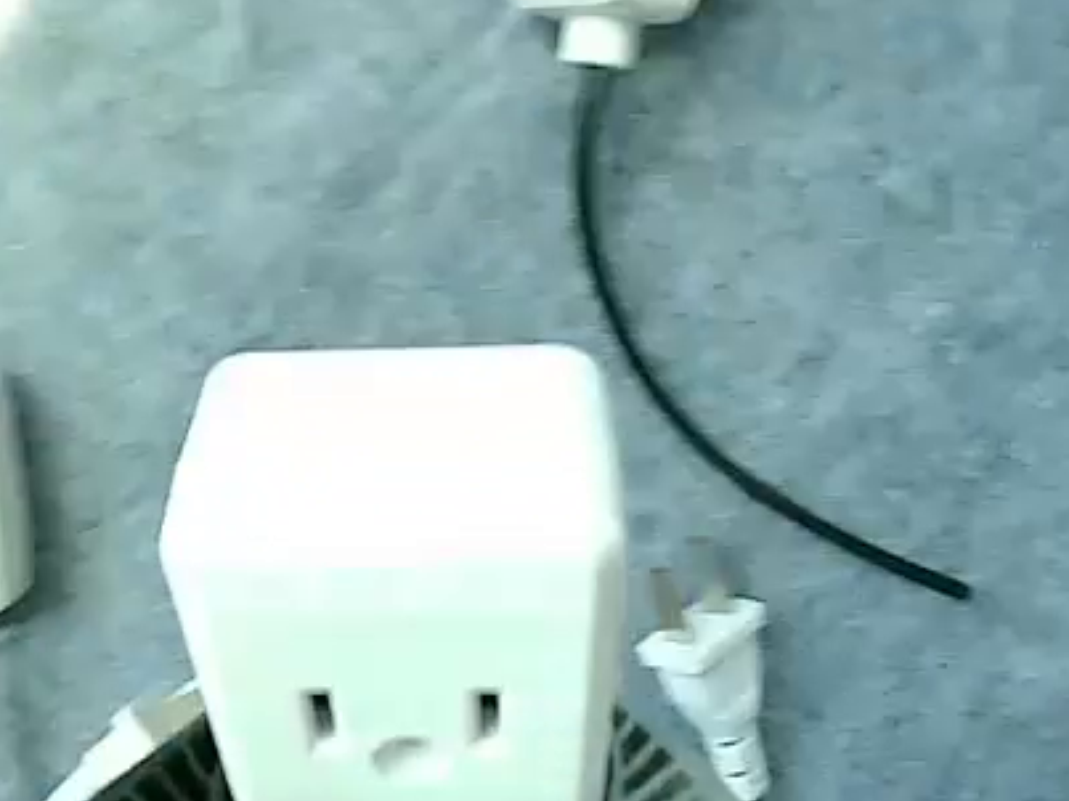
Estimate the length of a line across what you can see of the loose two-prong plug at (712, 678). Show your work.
Physical span ~ 2.0 cm
Endpoints: (659, 680), (762, 678)
Span in the image = sqrt((762 - 659)**2 + (680 - 678)**2) = 103 px
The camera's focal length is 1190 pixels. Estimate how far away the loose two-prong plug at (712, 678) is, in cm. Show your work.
Distance = focal length * physical span / span in the image = 1190 * 2.0 / 103 = 23.1 cm
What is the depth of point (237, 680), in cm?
9.8
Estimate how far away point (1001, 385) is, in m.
0.217
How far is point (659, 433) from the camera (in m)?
0.226
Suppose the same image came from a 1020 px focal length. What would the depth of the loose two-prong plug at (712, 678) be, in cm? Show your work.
Distance = focal length * physical span / span in the image = 1020 * 2.0 / 103 = 19.8 cm
